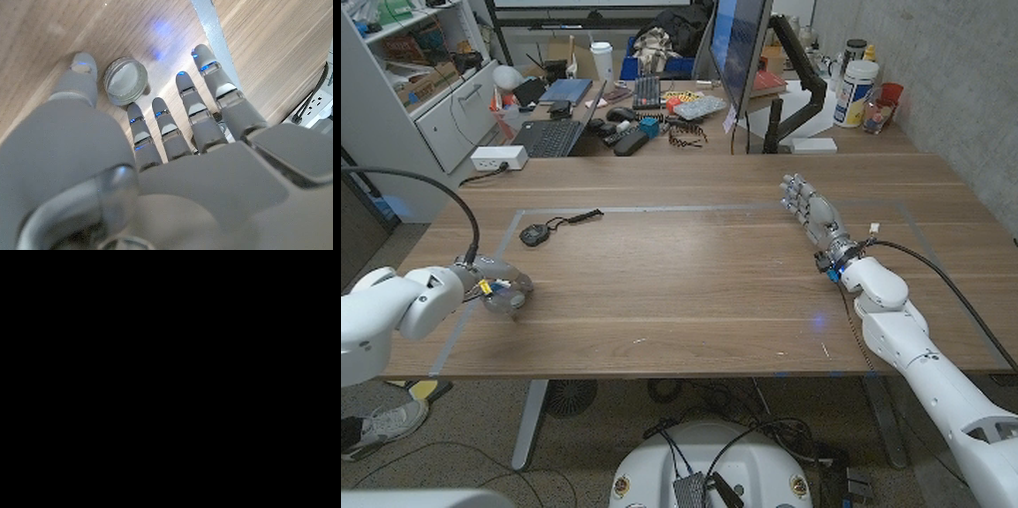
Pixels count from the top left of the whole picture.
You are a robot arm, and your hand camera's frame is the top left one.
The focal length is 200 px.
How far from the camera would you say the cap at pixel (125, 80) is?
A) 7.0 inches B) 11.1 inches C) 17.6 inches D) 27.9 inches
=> A
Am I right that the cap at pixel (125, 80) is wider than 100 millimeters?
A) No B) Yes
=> A
